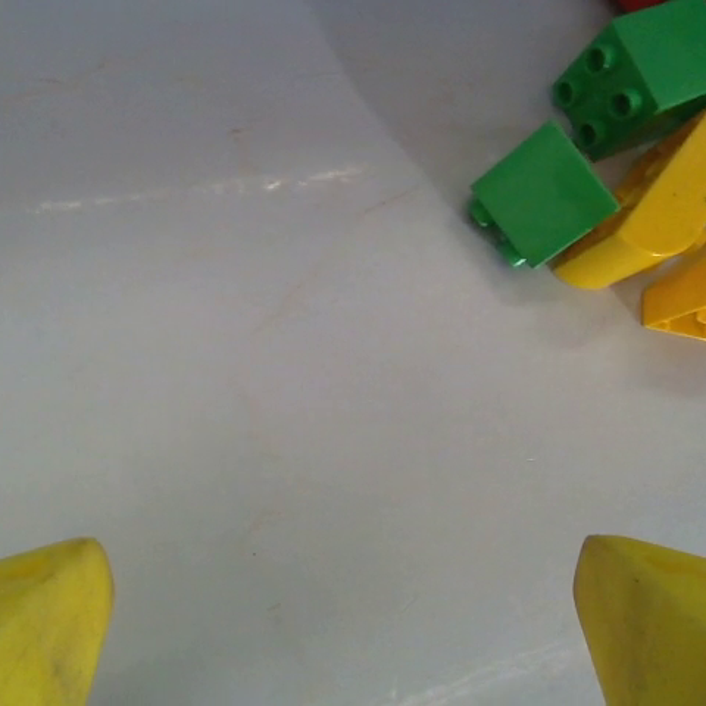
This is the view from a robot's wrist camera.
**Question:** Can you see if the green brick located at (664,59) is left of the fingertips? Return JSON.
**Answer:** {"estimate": false}

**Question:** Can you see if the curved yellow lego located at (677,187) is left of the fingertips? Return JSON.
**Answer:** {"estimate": false}

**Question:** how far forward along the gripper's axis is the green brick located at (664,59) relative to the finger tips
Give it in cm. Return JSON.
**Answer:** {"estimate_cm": 12.5}

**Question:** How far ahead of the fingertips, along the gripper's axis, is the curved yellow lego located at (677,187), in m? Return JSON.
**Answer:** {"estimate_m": 0.099}

